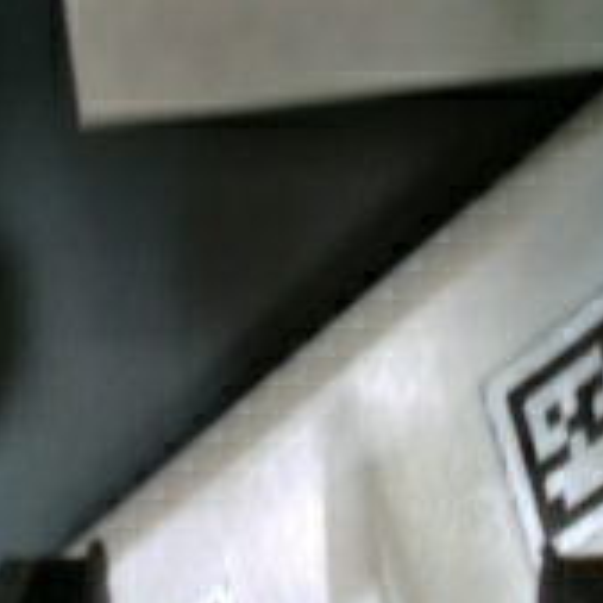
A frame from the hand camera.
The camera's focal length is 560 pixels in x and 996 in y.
From the camera, how far is the point at (590, 322) (centimeters)? No need to be exact. Reply in plain English.
It's about 9 centimetres away.

Please compute the straight-line distance between the point at (262, 265) and the point at (415, 426). In centimeters, please. No need to be exact. Reply in plain English.
3 centimetres

Say how far the point at (590, 322) is from the point at (330, 223). In centimeters, please. No need to be exact. Reply in plain English.
Around 4 centimetres.

How far from the camera would you say the point at (415, 426) is (centimeters)? No need to be exact. Reply in plain English.
Maybe 10 centimetres.

What is the depth value of the point at (190, 340) (centimeters)? No need to be exact. Reply in plain English.
That's 10 centimetres.

